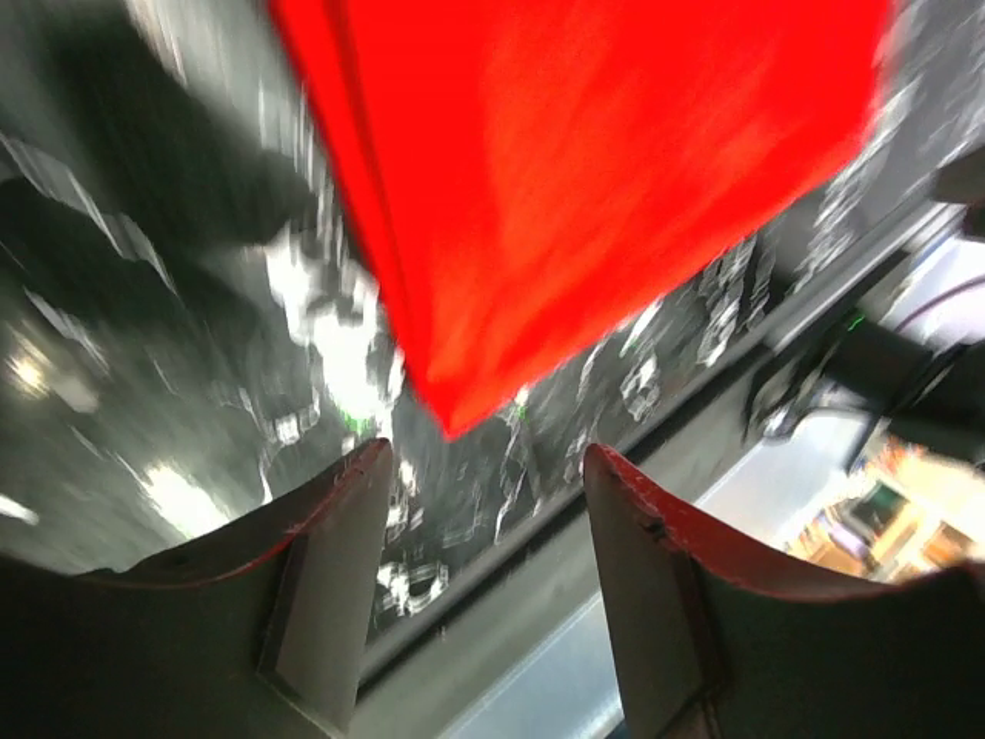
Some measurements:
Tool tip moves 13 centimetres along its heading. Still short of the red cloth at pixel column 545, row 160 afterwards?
No.
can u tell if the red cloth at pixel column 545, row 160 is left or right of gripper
Right.
